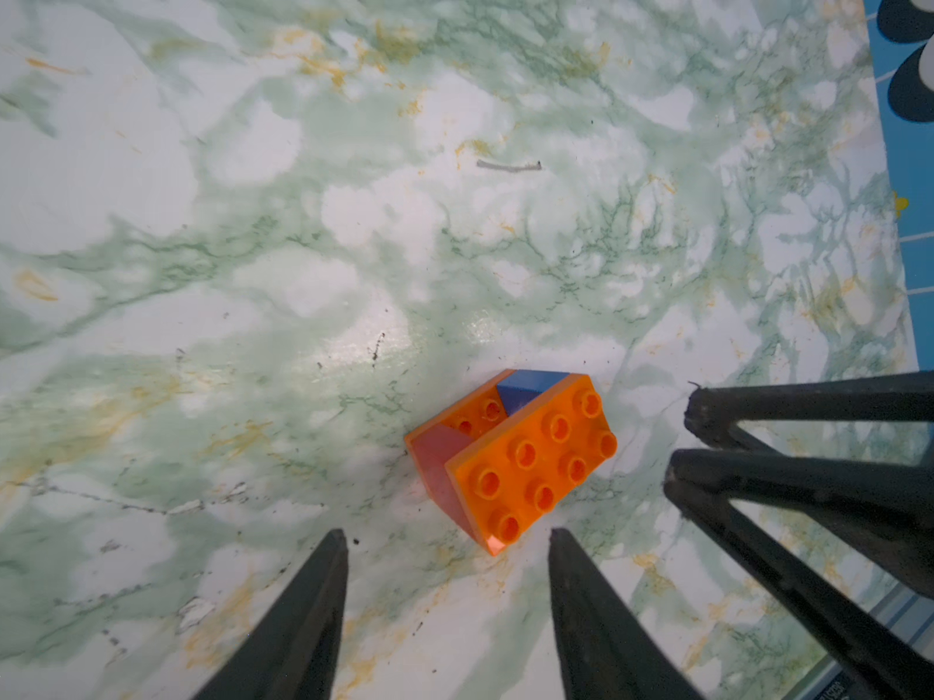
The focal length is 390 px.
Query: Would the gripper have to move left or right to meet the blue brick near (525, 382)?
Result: Right.
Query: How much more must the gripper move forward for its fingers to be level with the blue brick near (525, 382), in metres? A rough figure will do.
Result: 0.08 m.
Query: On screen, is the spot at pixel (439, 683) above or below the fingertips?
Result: Below.
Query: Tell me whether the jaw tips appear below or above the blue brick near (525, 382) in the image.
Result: Below.
